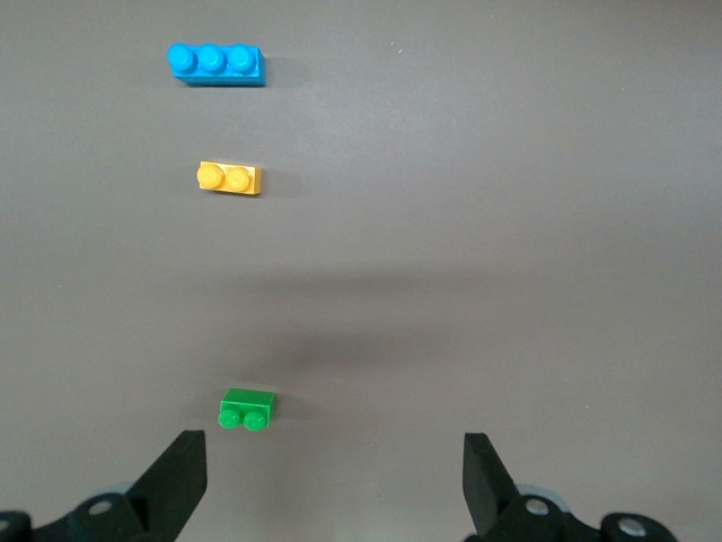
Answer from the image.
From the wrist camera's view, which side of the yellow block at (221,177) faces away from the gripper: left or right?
Left

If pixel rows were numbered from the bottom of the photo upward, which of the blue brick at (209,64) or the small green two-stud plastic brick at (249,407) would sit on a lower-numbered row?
The small green two-stud plastic brick

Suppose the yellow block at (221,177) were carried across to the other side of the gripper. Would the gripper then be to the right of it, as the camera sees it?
No

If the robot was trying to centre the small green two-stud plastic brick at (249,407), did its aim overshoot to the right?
Yes

